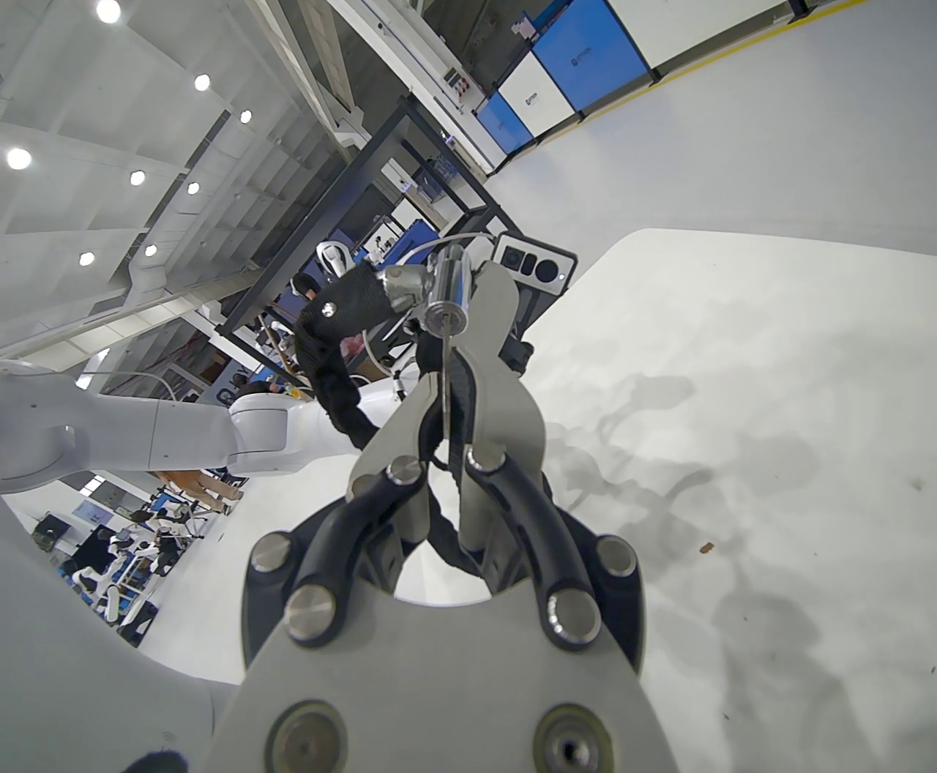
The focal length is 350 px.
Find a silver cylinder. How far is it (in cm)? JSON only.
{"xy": [450, 293], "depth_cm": 14.0}
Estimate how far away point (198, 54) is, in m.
3.58
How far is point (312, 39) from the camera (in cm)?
457.3
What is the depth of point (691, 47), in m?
2.81
